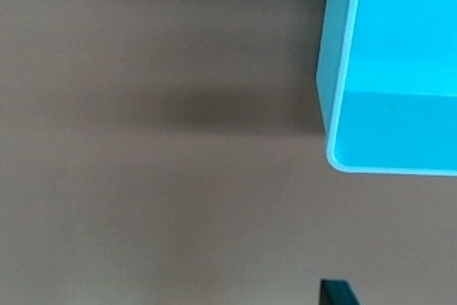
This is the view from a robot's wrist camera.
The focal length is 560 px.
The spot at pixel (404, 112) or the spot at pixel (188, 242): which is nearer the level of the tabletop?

spot at pixel (188, 242)

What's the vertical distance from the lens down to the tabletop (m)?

0.390

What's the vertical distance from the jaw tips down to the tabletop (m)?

0.266

